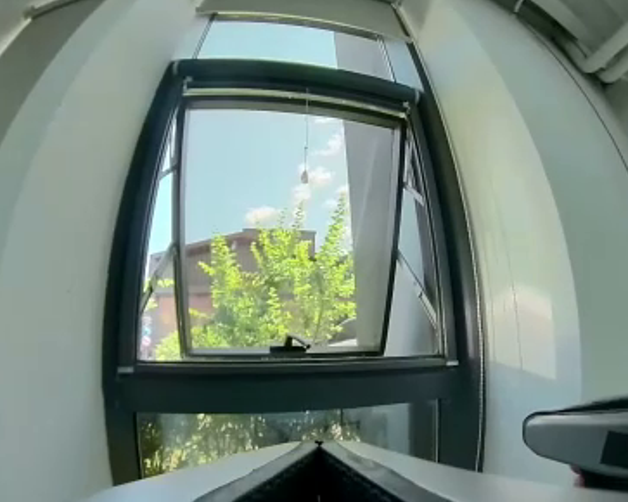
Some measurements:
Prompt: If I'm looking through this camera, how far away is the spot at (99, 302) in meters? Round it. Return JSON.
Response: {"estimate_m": 0.39}

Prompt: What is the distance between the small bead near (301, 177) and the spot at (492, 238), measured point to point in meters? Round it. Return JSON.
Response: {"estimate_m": 0.54}

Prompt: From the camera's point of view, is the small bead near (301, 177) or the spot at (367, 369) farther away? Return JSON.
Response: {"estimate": "small bead near (301, 177)"}

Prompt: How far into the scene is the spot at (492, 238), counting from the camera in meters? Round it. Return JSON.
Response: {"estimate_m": 0.53}

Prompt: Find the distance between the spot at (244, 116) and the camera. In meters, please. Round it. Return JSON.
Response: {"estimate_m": 0.80}

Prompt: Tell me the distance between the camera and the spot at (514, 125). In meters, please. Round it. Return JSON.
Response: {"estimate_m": 0.47}

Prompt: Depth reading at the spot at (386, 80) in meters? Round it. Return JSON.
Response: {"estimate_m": 0.77}

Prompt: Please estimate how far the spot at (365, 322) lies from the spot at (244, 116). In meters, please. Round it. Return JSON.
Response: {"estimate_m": 0.76}

